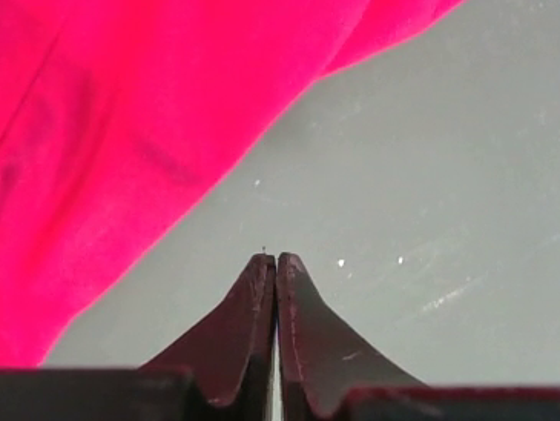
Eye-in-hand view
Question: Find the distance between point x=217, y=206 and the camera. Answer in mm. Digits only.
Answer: 179

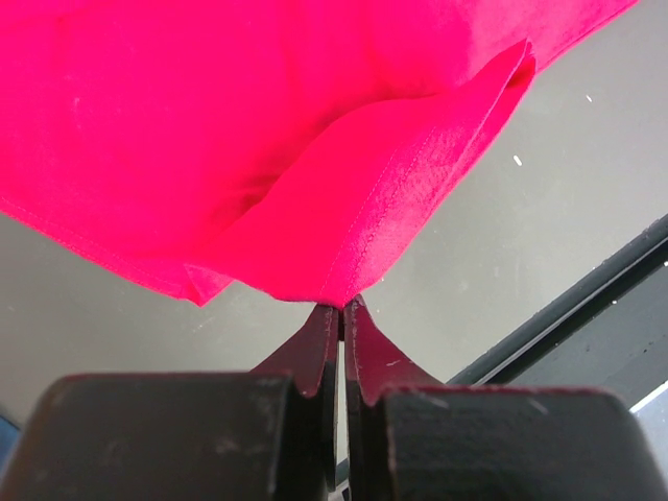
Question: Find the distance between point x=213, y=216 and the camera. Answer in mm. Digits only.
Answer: 230

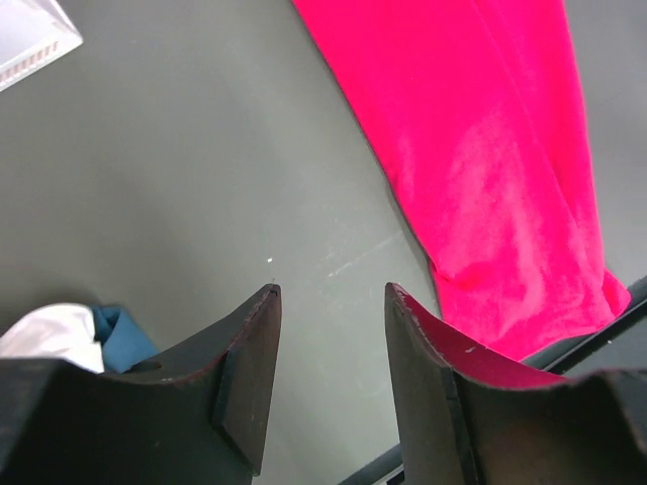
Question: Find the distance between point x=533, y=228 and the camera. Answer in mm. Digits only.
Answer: 364

